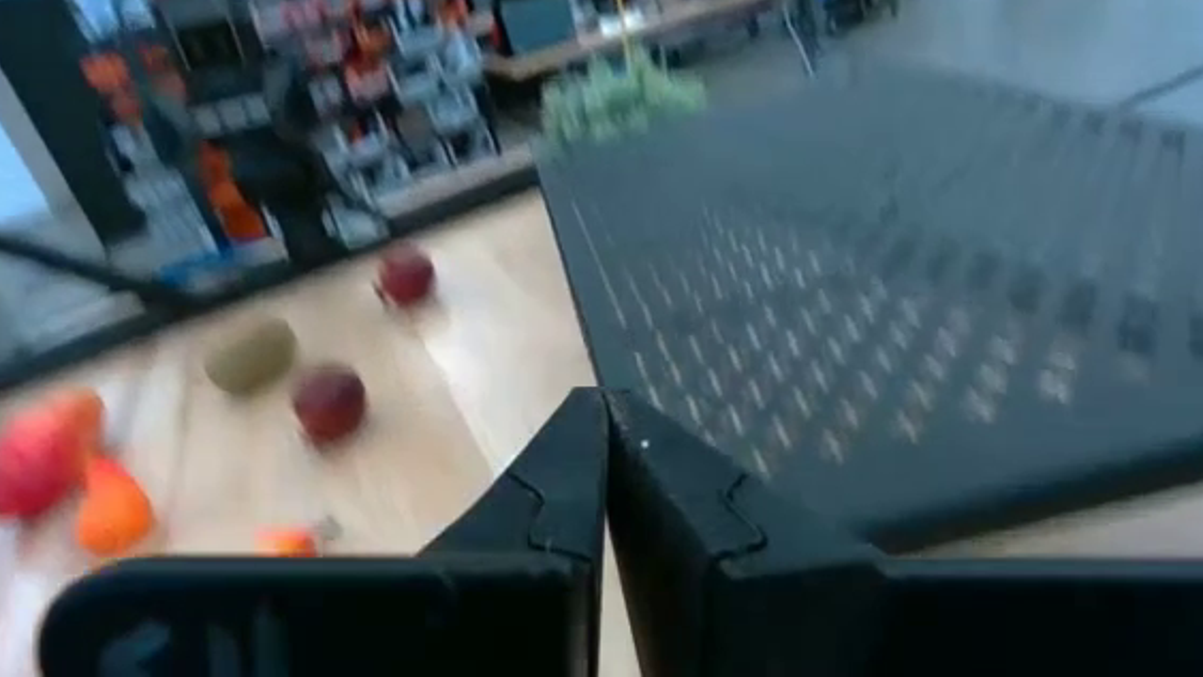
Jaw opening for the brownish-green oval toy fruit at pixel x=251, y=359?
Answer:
0.049 metres.
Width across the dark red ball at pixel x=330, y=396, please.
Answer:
0.044 metres.
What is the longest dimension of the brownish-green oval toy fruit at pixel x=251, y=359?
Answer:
0.068 metres.
